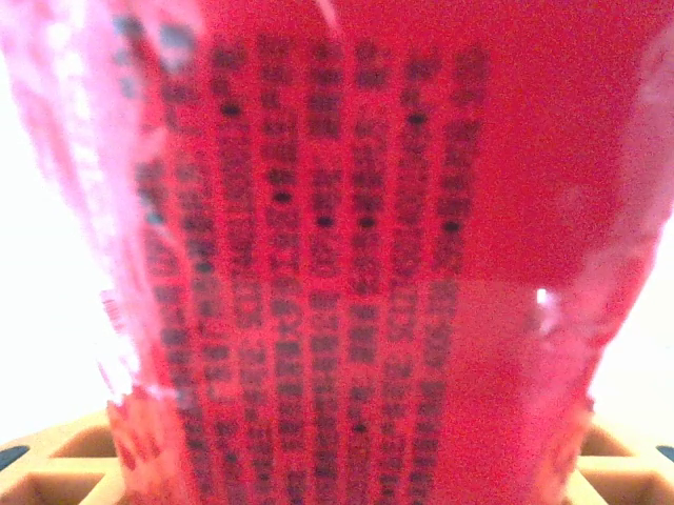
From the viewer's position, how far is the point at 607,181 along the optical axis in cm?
4.0

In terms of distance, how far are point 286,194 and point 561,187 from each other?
1.05 inches

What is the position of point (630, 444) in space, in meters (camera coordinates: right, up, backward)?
(0.045, -0.030, -0.063)

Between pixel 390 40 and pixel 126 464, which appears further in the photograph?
pixel 126 464

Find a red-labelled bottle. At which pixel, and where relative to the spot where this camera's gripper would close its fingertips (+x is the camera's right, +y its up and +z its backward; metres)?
(348,209), offset (0.000, 0.038, 0.053)

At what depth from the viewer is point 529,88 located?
0.122 ft

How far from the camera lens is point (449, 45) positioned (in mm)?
36

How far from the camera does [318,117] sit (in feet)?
0.13

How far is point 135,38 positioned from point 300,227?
0.075 feet

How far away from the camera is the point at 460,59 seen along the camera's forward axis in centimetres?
3.7

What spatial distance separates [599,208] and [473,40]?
21 mm

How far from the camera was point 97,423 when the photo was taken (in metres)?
0.07

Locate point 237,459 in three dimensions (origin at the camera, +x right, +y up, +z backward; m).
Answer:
(-0.013, -0.026, -0.051)

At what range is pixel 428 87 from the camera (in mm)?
37

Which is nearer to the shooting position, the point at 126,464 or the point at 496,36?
the point at 496,36

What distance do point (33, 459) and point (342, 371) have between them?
0.05m

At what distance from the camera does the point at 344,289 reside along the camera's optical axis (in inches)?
1.71
